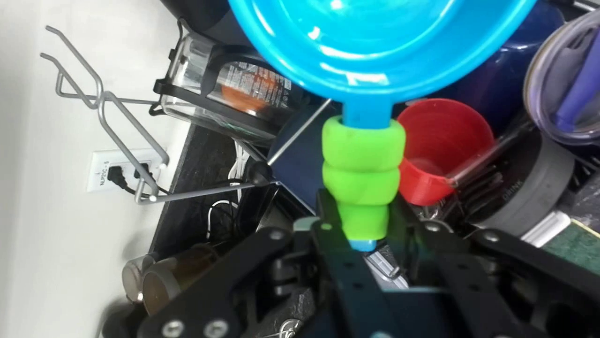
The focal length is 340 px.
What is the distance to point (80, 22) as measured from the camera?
40.7 cm

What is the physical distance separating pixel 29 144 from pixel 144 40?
0.199m

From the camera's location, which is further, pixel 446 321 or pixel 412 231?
pixel 412 231

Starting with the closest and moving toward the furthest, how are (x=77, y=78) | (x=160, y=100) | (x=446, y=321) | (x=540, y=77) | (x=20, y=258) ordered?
1. (x=446, y=321)
2. (x=540, y=77)
3. (x=160, y=100)
4. (x=77, y=78)
5. (x=20, y=258)

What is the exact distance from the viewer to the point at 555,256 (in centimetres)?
10.9

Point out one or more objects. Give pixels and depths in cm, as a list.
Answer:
- green handle (365, 174): 15.0 cm

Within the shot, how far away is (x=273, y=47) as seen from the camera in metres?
0.134

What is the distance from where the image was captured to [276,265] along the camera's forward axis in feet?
0.370

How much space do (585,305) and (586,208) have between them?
0.355 m

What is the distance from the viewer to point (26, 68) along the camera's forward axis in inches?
15.46

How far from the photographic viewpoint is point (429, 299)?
93 mm

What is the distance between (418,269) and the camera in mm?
128

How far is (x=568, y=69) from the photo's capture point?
8.97 inches

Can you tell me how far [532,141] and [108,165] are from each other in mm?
547

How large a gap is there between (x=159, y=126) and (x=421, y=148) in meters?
0.426

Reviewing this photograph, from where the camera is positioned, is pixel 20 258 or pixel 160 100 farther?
pixel 20 258

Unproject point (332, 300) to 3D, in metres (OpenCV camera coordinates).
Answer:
(0.008, 0.033, 0.087)

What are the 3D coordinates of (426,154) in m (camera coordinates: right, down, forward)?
(0.126, -0.016, 0.341)
